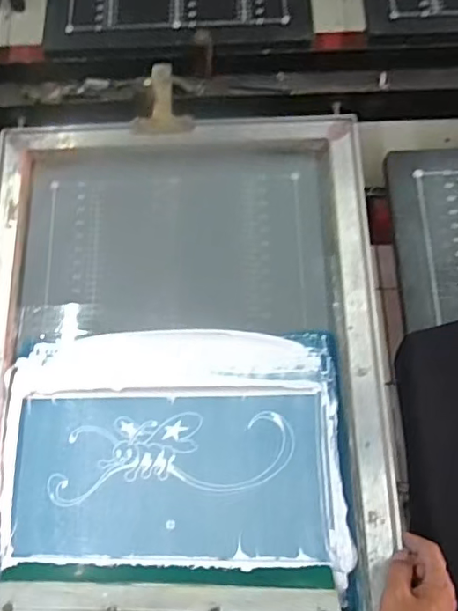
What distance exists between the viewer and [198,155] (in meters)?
0.752

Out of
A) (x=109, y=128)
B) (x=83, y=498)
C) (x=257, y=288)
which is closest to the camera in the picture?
(x=83, y=498)

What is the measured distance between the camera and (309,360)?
2.063ft

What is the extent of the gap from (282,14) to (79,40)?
0.295 meters

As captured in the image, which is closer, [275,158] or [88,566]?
[88,566]

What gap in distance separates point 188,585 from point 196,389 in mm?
220

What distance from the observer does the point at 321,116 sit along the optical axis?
2.533ft

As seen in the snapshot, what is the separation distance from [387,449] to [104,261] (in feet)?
1.349

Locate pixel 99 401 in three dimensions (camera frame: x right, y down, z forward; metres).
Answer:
(-0.152, 0.114, 0.599)

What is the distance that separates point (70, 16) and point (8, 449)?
2.136 ft

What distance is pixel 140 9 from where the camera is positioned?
880mm

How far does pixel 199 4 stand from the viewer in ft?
2.914

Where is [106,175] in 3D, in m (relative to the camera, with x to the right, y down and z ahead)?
(-0.166, -0.162, 0.745)

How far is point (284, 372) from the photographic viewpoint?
0.622 metres

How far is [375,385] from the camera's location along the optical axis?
0.587 metres

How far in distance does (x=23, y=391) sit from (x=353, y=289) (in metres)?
0.403

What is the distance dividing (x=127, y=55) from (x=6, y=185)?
0.267 metres

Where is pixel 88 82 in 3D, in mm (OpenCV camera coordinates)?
(-198, -295, 803)

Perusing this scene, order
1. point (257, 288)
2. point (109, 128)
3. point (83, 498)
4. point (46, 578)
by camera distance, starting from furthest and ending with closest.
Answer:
point (109, 128), point (257, 288), point (83, 498), point (46, 578)

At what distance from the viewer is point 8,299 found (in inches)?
25.23

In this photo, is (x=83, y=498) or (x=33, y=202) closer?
(x=83, y=498)

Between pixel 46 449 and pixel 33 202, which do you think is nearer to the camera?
pixel 46 449

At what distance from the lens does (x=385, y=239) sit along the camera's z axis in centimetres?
76.3
